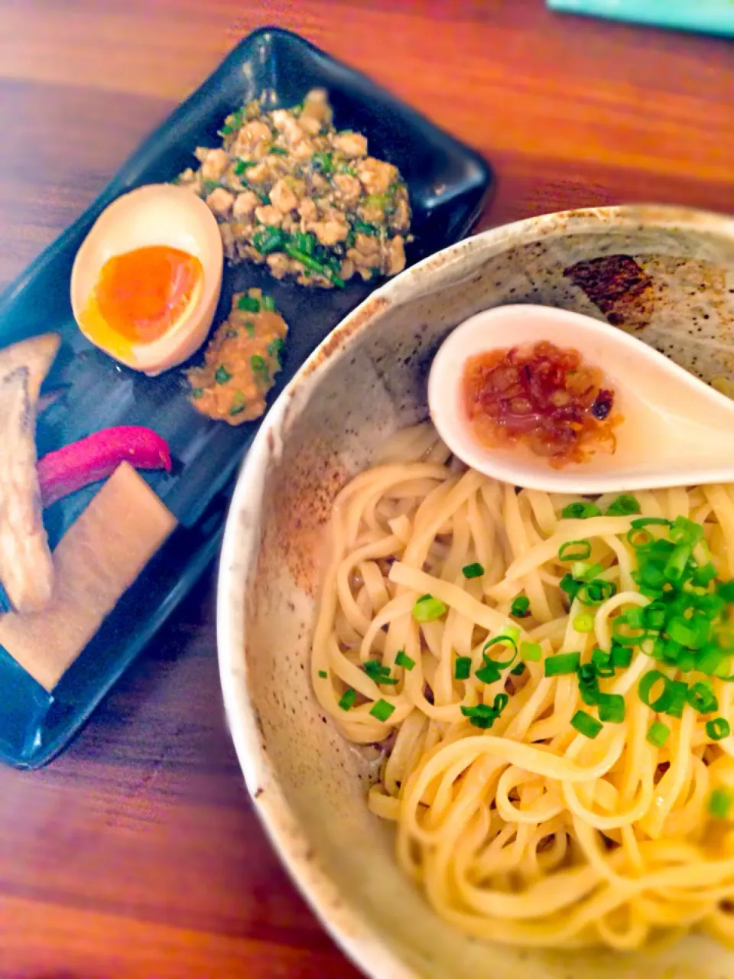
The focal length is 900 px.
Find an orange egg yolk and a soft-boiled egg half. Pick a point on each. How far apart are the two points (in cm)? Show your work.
Orange egg yolk: pixel (142, 294), depth ≈ 26.0 cm
Soft-boiled egg half: pixel (150, 278), depth ≈ 26.1 cm
Offset across the image ≈ 0.5 cm
Depth offset = 26.1 - 26.0 = 0.1 cm
Straight-line distance = √(offset across the image² + depth offset²) = √(0.5² + 0.1²) = 0.5 cm
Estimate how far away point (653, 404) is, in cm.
23.0
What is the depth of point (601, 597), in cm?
21.8
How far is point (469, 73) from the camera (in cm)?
26.2
